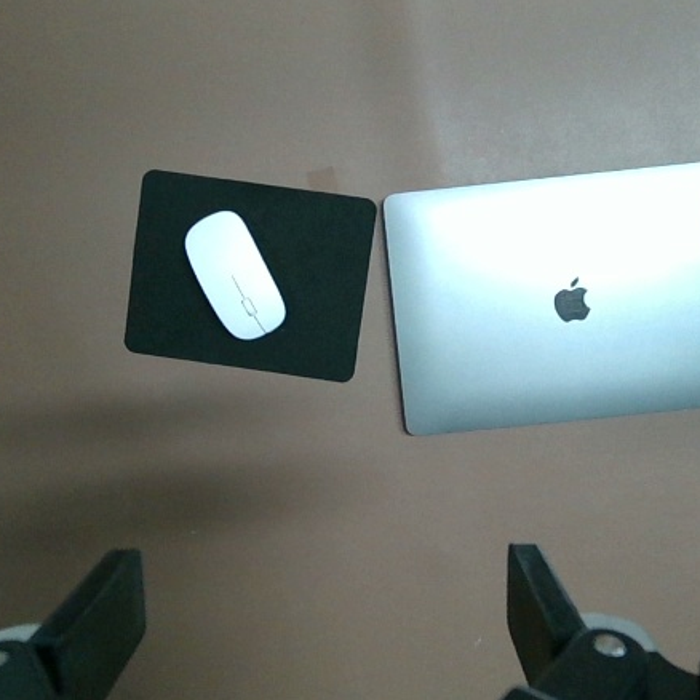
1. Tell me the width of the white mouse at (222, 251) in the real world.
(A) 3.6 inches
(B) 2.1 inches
(B) 2.1 inches
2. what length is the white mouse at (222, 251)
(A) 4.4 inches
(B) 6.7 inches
(A) 4.4 inches
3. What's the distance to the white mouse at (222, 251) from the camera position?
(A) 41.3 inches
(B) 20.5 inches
(B) 20.5 inches
